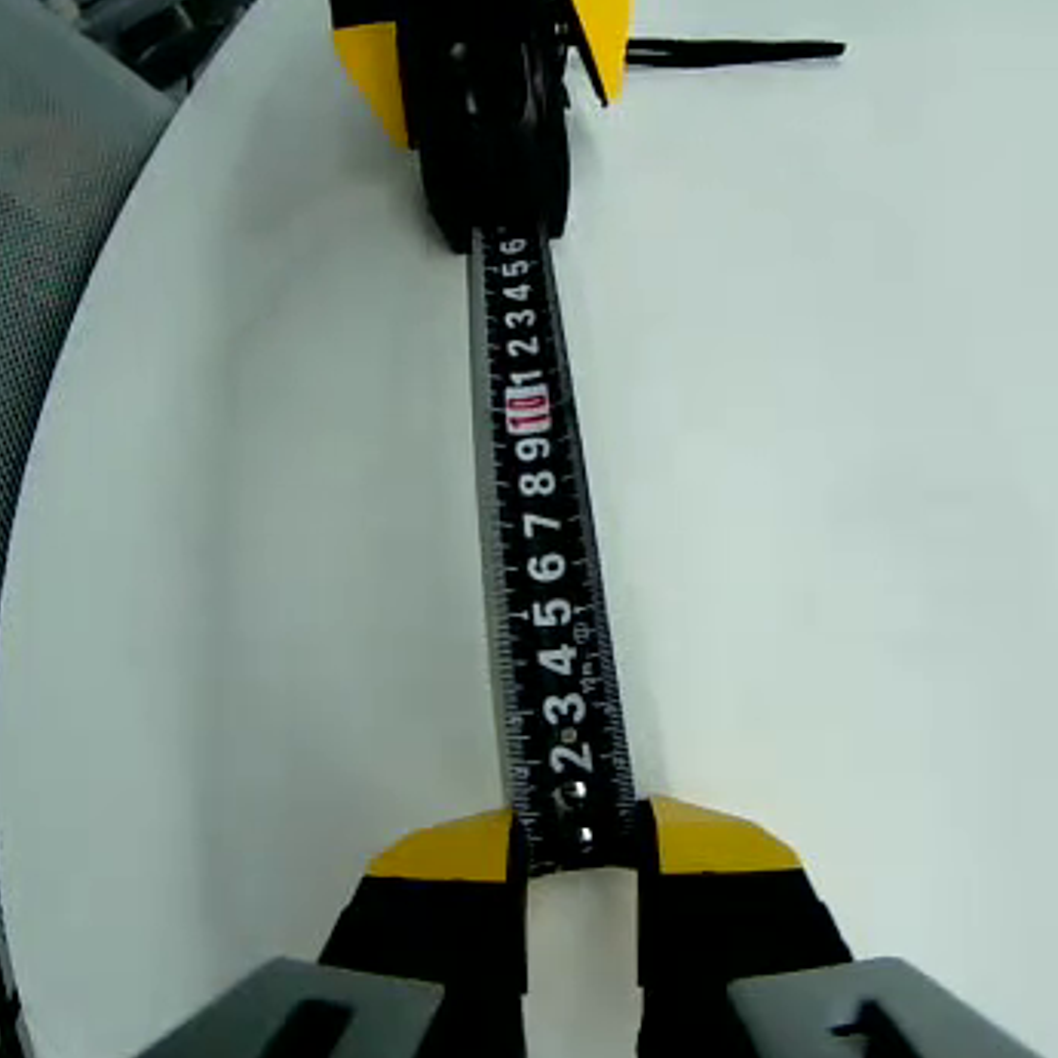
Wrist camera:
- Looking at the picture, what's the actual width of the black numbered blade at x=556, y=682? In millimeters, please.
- 24 mm
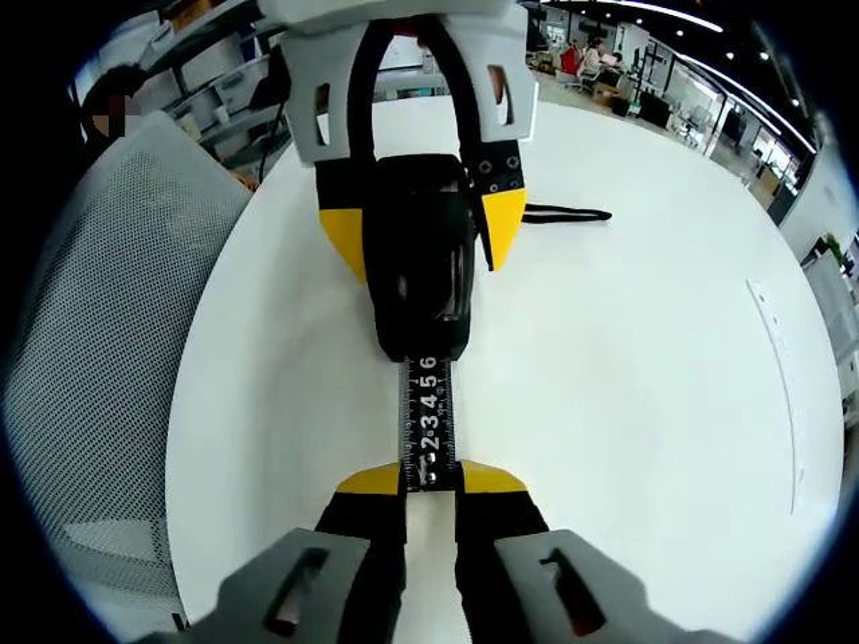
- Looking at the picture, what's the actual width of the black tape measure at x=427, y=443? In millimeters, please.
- 23 mm
